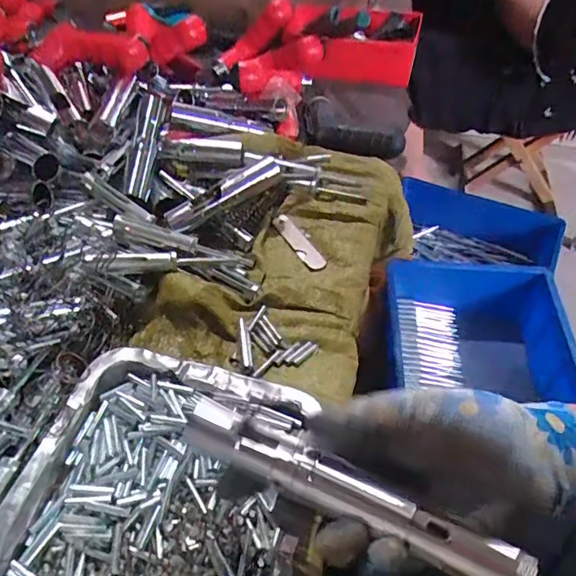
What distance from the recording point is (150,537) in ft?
1.00

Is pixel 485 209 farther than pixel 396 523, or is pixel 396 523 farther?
pixel 485 209

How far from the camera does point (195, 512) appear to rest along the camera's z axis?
1.039 ft

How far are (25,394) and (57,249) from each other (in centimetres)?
12.5

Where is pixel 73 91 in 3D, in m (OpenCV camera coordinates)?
(-0.249, -0.228, 0.579)

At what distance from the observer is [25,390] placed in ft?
1.16

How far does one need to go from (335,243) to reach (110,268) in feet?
0.70

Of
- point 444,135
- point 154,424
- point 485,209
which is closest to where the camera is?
point 154,424

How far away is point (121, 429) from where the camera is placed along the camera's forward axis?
34.7 centimetres

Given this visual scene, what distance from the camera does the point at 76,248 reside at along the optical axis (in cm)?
42.3

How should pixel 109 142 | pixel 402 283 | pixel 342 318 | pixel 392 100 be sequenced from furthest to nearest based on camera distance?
pixel 402 283
pixel 392 100
pixel 109 142
pixel 342 318

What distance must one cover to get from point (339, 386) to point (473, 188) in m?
1.33

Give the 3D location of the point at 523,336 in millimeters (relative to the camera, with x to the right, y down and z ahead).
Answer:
(455, 94, 958)

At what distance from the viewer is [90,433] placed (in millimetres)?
343

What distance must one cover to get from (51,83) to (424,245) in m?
1.03

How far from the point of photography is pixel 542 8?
3.506 ft

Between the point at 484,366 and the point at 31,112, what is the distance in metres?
0.83

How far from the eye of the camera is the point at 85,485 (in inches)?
12.66

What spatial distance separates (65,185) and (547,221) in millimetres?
1208

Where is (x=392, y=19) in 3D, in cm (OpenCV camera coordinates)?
(14.9, -38.4, 71.5)

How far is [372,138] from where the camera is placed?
0.58 m

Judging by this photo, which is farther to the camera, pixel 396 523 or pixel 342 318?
pixel 342 318

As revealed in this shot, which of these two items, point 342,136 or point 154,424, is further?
point 342,136
